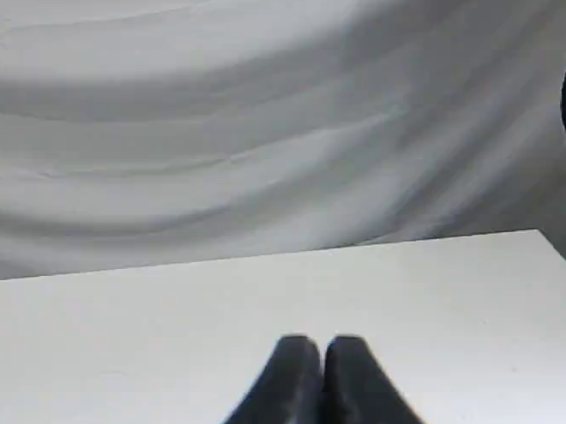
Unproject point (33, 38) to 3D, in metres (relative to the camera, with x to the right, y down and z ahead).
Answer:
(-0.360, -0.251, 1.158)

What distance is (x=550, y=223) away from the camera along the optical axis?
1316 millimetres

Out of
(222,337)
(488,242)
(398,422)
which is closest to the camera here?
(398,422)

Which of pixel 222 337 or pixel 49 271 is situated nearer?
pixel 222 337

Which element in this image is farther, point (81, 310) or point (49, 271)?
point (49, 271)

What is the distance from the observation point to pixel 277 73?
1.18 metres

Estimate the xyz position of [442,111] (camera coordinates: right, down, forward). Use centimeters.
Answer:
(25.4, -15.9, 122.8)

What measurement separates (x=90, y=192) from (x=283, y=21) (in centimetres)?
41.3

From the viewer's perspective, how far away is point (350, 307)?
602 mm

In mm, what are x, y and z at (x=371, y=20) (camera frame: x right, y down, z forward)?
(131, -281, 1145)

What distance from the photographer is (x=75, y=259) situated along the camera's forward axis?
4.338 ft

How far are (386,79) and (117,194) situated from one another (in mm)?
467

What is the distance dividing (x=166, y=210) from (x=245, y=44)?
311mm

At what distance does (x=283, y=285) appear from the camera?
646 millimetres

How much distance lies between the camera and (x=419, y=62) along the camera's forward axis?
1184mm

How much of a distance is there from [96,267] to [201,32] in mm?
442

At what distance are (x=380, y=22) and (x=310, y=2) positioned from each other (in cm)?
10.8

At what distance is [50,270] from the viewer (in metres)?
1.33

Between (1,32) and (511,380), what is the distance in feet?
3.06

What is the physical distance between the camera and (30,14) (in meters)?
1.15

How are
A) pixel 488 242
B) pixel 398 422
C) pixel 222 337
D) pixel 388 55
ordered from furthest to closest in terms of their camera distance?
pixel 388 55 > pixel 488 242 > pixel 222 337 > pixel 398 422

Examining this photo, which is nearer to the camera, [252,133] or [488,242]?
[488,242]

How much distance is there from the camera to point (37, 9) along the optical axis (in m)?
1.15
